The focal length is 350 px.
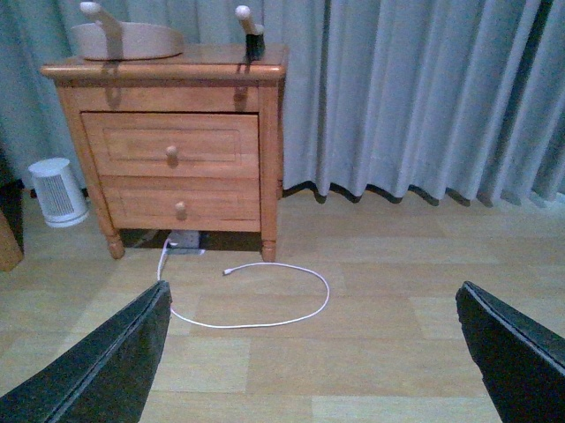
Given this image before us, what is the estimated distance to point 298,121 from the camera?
1.021m

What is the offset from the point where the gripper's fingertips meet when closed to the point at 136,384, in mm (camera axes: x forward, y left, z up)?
(-17, 43, -18)

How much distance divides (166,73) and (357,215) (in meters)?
0.743

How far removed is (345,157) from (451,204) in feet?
1.532

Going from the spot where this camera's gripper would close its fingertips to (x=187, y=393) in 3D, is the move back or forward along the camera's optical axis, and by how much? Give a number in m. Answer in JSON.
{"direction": "forward", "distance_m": 0.544}

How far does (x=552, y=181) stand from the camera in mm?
1026

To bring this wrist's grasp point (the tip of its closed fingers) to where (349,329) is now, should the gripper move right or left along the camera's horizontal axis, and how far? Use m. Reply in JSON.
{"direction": "right", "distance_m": 0.141}

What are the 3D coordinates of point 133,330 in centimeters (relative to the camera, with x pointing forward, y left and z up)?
(7.9, 3.4, -2.6)

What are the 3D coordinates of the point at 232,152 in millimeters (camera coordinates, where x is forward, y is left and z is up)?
(775, 109, 140)

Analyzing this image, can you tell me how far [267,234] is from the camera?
0.884 metres

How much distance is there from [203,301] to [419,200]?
84.3 cm

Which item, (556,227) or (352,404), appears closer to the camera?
(352,404)

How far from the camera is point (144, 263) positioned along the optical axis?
3.080 ft

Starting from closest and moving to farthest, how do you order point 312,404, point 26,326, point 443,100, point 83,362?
point 83,362 → point 312,404 → point 26,326 → point 443,100

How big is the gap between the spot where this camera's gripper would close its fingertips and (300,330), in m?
0.714

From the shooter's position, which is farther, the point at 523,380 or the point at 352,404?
the point at 352,404

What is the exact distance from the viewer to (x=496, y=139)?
3.331ft

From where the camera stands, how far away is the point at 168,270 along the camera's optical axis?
93.1cm

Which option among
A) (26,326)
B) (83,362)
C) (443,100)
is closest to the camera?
(83,362)

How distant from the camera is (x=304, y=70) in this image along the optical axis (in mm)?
958

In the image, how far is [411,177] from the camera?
106.3cm

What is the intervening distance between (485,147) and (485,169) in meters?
0.103

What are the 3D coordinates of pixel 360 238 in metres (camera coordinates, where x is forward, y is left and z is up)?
(1.080, -0.241, -0.071)

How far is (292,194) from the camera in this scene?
1.317 metres

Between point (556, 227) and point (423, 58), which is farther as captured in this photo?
point (556, 227)

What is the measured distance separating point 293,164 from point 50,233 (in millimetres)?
771

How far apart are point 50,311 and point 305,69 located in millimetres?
874
